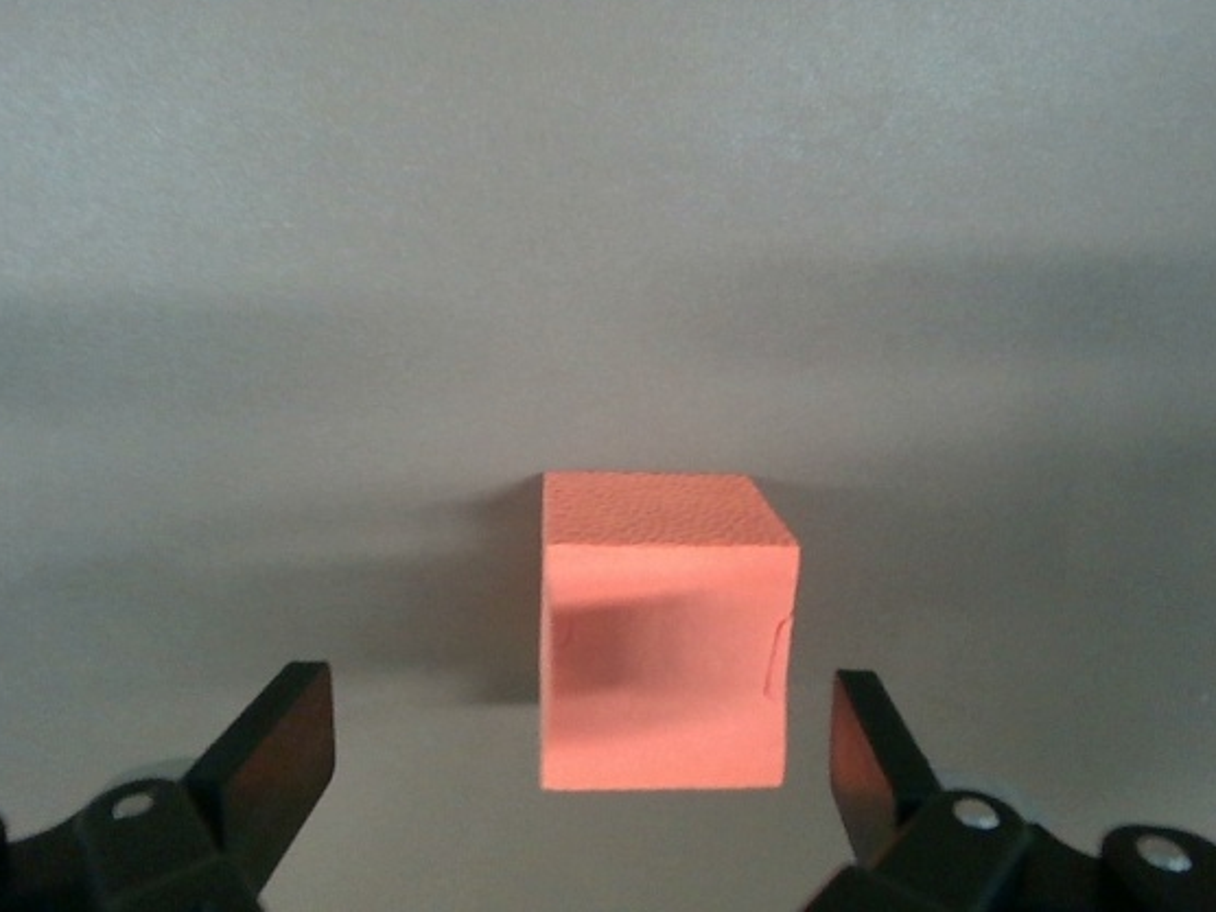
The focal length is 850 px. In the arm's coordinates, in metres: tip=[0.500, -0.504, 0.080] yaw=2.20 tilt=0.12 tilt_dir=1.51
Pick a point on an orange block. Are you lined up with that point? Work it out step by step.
Orange block: pixel (663, 628)
Where the gripper would land: (579, 657)
Offset right in the image: about 0.019 m
Offset up in the image: about 0.006 m
Image right, in the arm's axes = (cos(yaw), sin(yaw)) = (cos(2.20), sin(2.20)) = (-0.589, 0.808)
Image up, in the arm's axes = (-sin(yaw), cos(yaw)) = (-0.808, -0.589)
Move = offset right * image right + offset up * image up = 0.019 * (-0.589, 0.808) + 0.006 * (-0.808, -0.589) = (-0.016, 0.012) m
New position = tip + move = (0.500, -0.504) + (-0.016, 0.012) = (0.484, -0.492) m
Distance to move = sqrt((-0.016)^2 + 0.012^2) = 0.02000 m
Lined up (within 0.02 m)? 0.02000 >= 0.02, so no
